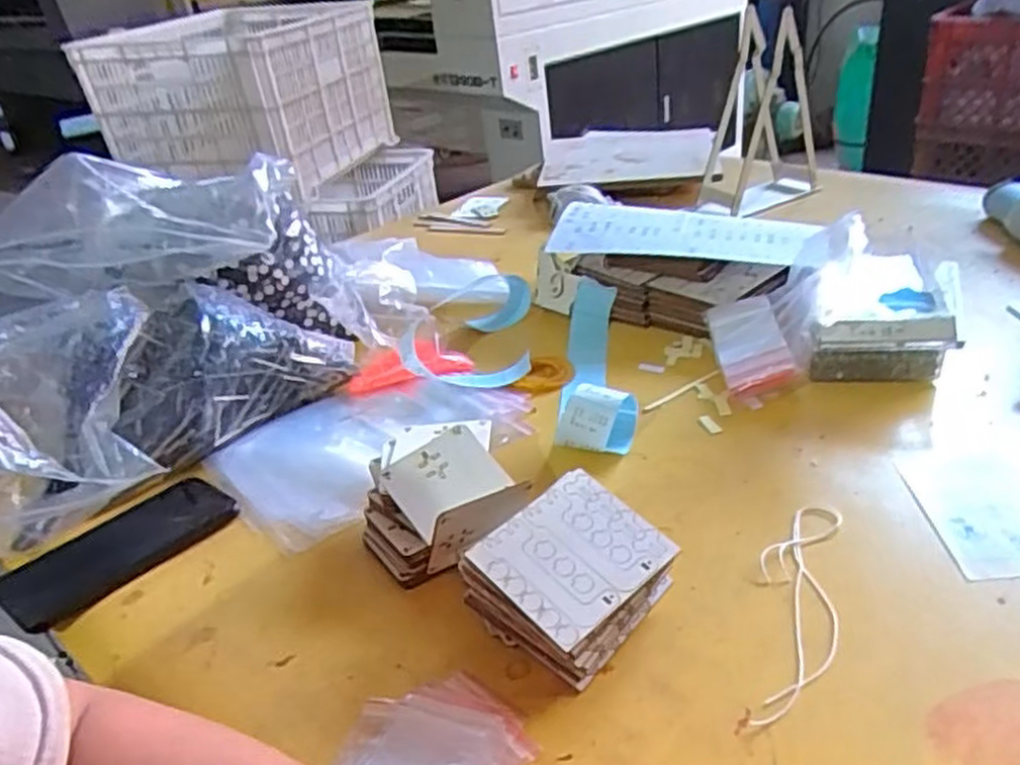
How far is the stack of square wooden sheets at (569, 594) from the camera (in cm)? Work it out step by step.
Endpoints: (622, 500), (507, 644)
True span ≈ 11.7 cm
Span in the image = √((622 - 507)² + (644 - 500)²) = 184 px
Focal length ≈ 780 px
Distance from the camera = focal length × true span / span in the image = 780 × 11.7 / 184 = 49.6 cm
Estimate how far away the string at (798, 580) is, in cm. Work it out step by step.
Endpoints: (801, 507), (783, 718)
True span ≈ 13.6 cm
Span in the image = √((801 - 783)² + (718 - 507)²) = 212 px
Distance from the camera = focal length × true span / span in the image = 780 × 13.6 / 212 = 50.0 cm
